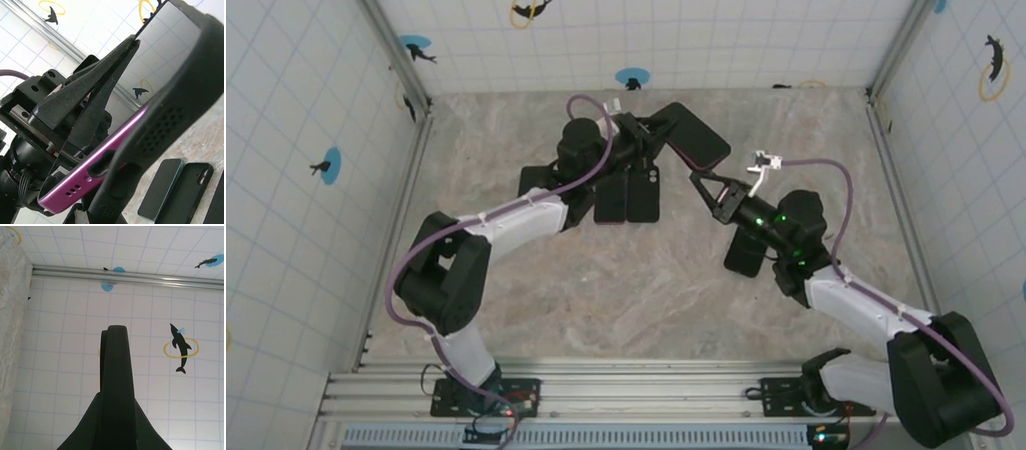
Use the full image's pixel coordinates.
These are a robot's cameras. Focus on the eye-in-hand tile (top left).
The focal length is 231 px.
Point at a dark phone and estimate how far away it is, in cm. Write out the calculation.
Pixel: (163, 189)
Edges: (145, 217), (175, 159)
Span in pixels = sqrt((175 - 145)**2 + (217 - 159)**2) = 65 px
Real span ~ 14.4 cm
Depth = focal length * real span / span in pixels = 231 * 14.4 / 65 = 51.2 cm
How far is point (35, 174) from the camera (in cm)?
19.8
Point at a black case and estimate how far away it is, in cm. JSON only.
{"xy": [191, 198], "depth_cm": 41.1}
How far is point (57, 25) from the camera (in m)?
0.79
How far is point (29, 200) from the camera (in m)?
0.21
